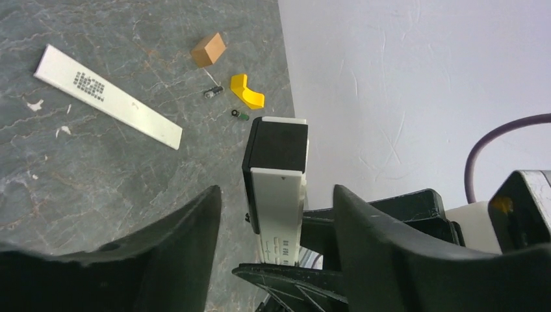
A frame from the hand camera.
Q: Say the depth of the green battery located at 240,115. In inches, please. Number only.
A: 18
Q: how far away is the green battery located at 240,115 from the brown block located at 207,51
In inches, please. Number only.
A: 5
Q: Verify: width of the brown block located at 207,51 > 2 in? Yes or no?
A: no
